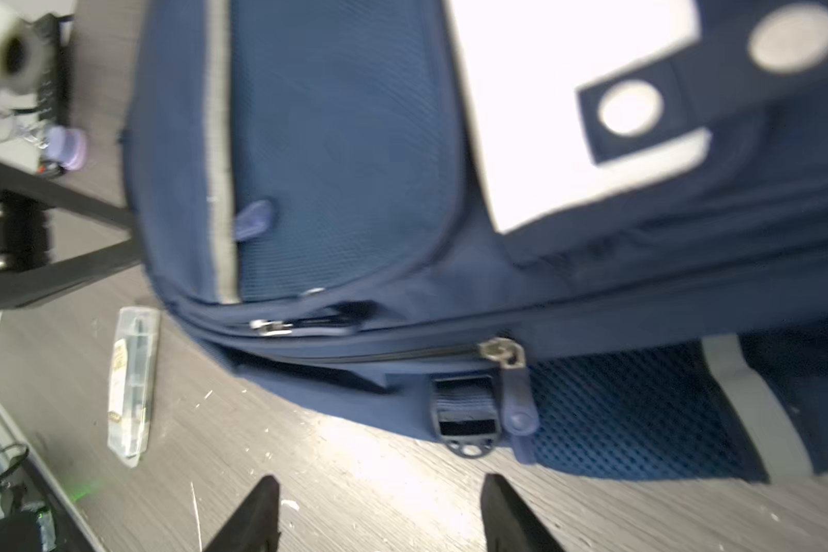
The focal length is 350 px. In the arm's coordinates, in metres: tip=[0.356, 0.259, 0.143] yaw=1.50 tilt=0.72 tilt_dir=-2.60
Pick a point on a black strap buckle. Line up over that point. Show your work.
Black strap buckle: at (465, 415)
Going straight down, the gripper lands at: (450, 426)
Gap right in the image ~ 0.008 m
Gap up in the image ~ 0.007 m
Image right, in the arm's axes = (cos(yaw), sin(yaw)) = (cos(1.50), sin(1.50)) = (0.071, 0.997)
Image up, in the arm's axes = (-sin(yaw), cos(yaw)) = (-0.997, 0.071)
Move = gap right * image right + gap up * image up = 0.008 * (0.071, 0.997) + 0.007 * (-0.997, 0.071) = (-0.006, 0.008) m
New position = tip + move = (0.356, 0.259) + (-0.006, 0.008) = (0.350, 0.267) m
Distance to move = sqrt((-0.006)**2 + 0.008**2) = 0.010 m
Already lined up (within 0.02 m)? 0.010 < 0.02, so yes
